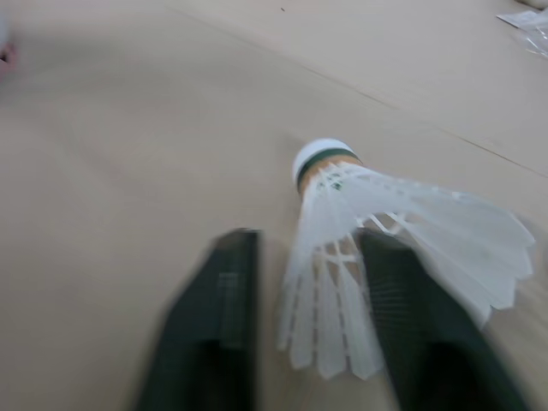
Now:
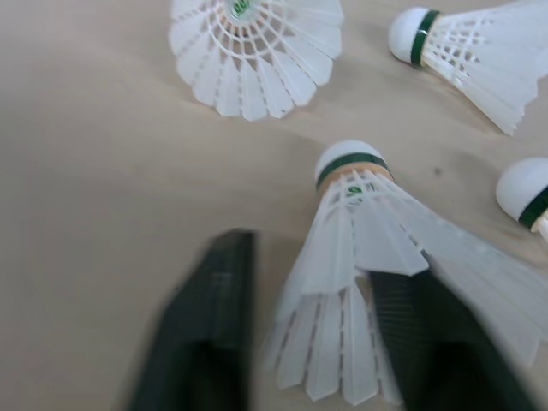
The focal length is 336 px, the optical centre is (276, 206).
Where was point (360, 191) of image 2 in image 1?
moved
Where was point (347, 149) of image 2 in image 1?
moved
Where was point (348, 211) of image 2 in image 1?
moved
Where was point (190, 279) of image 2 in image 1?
on the gripper
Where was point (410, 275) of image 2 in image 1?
on the gripper
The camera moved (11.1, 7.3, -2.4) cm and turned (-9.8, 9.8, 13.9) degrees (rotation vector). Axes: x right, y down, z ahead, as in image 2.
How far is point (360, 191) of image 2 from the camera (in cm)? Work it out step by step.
Same point in image 1: it moved, so can't triangulate
Estimated depth ~ 9.9 cm
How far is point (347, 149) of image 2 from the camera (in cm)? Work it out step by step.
Same point in image 1: it moved, so can't triangulate
Estimated depth ~ 11.2 cm
